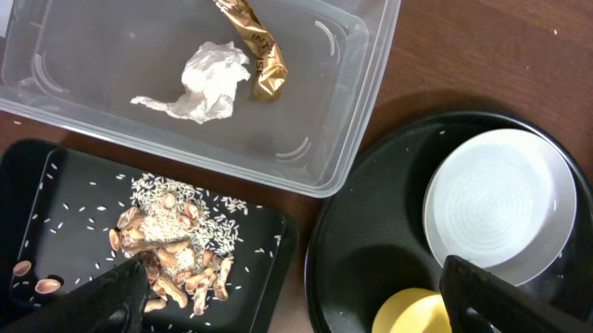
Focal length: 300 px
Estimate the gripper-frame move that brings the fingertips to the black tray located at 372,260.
Measured from the fingertips in the tool frame, the black tray located at 372,260 lies 9 centimeters to the right, 18 centimeters down and 20 centimeters forward.

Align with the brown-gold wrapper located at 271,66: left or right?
My answer: left.

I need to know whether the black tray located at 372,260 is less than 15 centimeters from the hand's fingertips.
No

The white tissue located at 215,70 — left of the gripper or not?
Yes

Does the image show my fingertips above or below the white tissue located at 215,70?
In the image, the fingertips are below the white tissue located at 215,70.

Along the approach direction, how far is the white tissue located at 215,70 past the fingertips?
20 centimeters.

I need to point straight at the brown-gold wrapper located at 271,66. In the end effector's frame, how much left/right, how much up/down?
Move the gripper 2 centimeters to the left and 3 centimeters up.

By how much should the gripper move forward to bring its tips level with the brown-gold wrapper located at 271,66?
It's 23 centimeters.

